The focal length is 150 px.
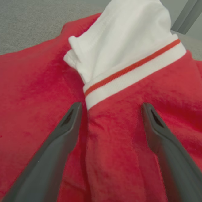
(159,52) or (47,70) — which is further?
(47,70)

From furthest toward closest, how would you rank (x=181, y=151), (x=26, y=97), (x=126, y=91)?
(x=26, y=97), (x=126, y=91), (x=181, y=151)

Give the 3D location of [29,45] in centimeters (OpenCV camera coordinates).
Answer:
(-7.9, -6.2, 16.5)

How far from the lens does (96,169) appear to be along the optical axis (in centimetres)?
9.2

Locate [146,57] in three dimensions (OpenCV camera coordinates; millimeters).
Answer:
(33, -32, 108)

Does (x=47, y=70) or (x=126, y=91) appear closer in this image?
(x=126, y=91)

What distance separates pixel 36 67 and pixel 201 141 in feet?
0.471

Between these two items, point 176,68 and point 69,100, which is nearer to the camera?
point 176,68

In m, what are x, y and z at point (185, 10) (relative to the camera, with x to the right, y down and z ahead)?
(0.309, -0.333, 0.524)

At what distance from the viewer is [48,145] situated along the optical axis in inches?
2.78

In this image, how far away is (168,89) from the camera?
105 millimetres

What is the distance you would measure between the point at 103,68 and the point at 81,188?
0.280ft

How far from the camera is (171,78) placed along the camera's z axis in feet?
0.349

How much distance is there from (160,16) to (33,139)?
0.134m

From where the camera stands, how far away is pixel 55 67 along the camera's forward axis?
0.138 meters

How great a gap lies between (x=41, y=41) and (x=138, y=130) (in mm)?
149

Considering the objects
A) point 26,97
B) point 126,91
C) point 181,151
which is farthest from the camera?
point 26,97

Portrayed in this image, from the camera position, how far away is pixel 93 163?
0.310 ft

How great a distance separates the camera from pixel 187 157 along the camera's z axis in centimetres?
6.5

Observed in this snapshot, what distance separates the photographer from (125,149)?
0.320 feet

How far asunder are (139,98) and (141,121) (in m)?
0.016

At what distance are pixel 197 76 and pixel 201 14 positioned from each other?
603 mm

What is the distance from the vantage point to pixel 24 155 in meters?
0.102
